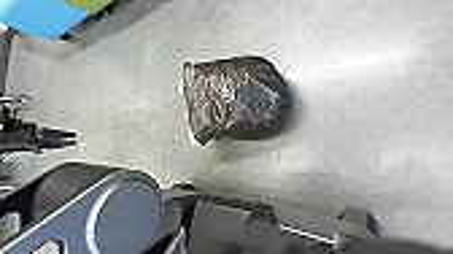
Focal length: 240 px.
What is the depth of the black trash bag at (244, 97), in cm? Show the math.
Actual span ≈ 29.7 cm
Edges: (187, 105), (286, 92)
Apparent span = √((286 - 187)² + (105 - 92)²) = 100 px
Distance = focal length · actual span / apparent span = 240 · 29.7 / 100 = 71.3 cm
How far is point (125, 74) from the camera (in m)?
1.373
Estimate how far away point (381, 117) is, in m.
0.643
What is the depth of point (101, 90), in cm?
150.5
